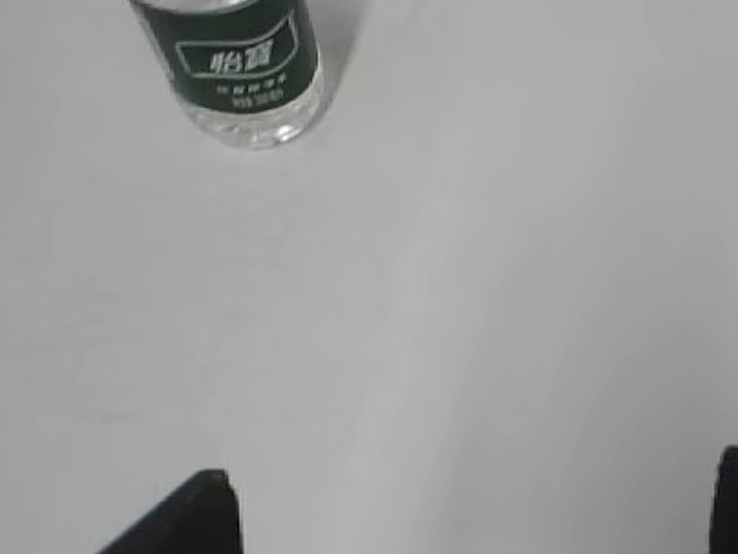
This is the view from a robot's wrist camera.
Am I to the right of the bottle at (231,41), meaning I should slide left? (yes/no)
Answer: yes
Along the approach vector, what's the offset from the TCP to the bottle at (231,41) (cm)?
Answer: In the gripper's forward direction, the gap from the tips to the bottle at (231,41) measures 23 cm.
How far above or below the gripper's pointing line is the bottle at (231,41) in the wrist camera image (cm)?
Answer: In the wrist camera image, the vertical offset of the bottle at (231,41) from the gripper's pointing line is 3 cm up.
